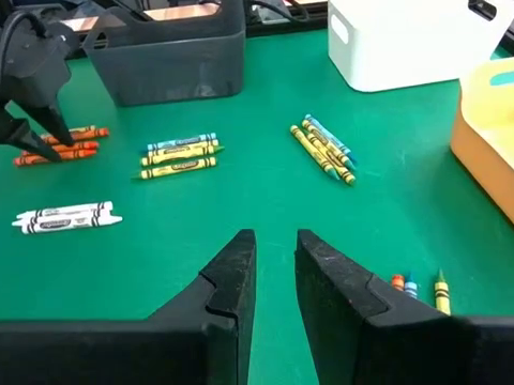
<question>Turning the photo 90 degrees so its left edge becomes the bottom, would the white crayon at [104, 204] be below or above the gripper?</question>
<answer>below</answer>
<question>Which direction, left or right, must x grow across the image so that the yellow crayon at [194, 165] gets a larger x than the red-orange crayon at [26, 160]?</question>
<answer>right</answer>
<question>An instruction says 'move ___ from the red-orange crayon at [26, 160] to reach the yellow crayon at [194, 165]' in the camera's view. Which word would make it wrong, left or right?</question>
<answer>left</answer>
